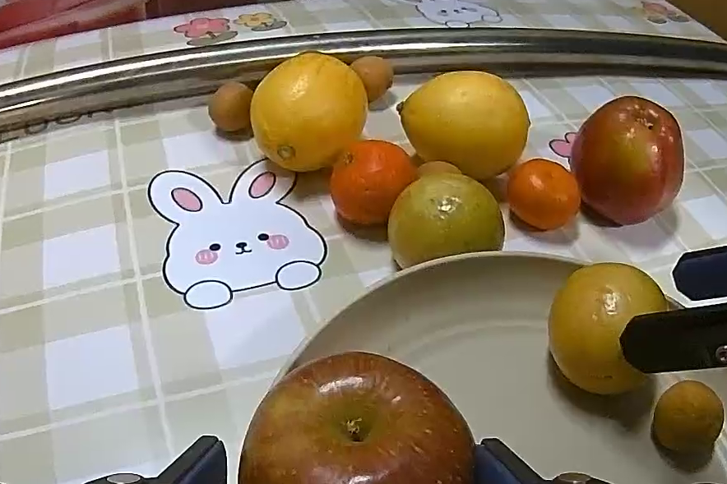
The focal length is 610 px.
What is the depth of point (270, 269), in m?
0.26
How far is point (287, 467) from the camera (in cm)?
12.8
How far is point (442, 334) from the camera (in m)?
0.23
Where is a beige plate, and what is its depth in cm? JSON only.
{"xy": [468, 318], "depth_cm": 23.0}
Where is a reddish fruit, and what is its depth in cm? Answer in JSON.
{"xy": [627, 155], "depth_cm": 26.0}
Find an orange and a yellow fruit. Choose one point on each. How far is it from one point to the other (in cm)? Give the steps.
Orange: at (372, 170), depth ≈ 25.9 cm
Yellow fruit: at (307, 111), depth ≈ 26.7 cm
Gap across the image ≈ 4.1 cm
Depth gap = 26.7 - 25.9 = 0.8 cm
Total distance = sqrt(gap across the image^2 + depth gap^2) = sqrt(4.1^2 + 0.8^2) = 4.2 cm
